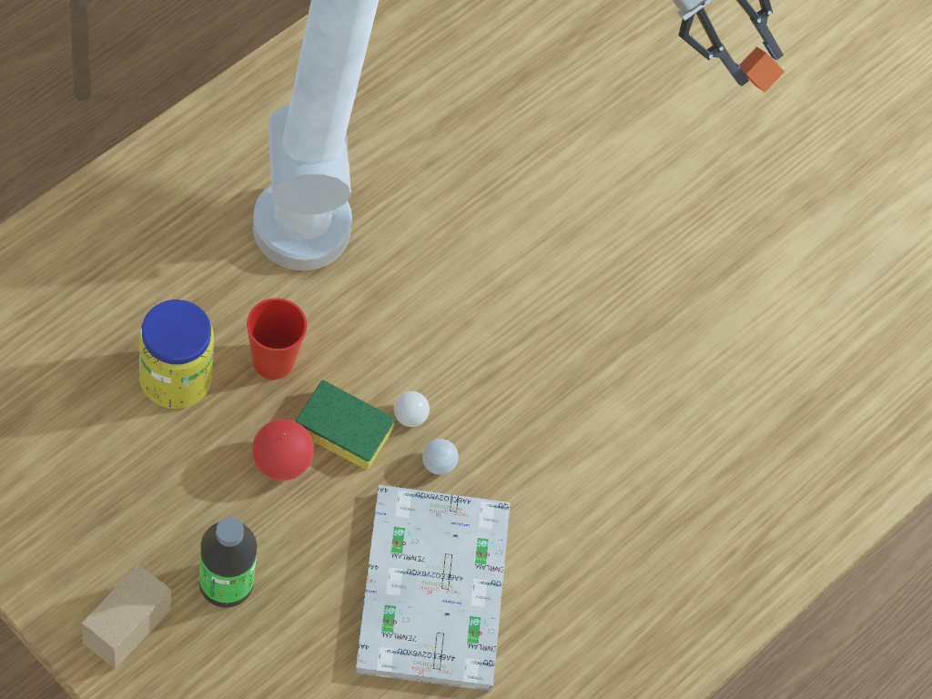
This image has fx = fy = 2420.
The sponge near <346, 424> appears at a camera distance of 288 centimetres.
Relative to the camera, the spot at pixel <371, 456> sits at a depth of 287 centimetres.
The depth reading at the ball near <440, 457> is 286 centimetres.
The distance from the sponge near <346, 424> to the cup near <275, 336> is 15 centimetres.
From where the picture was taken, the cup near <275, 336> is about 293 centimetres away.
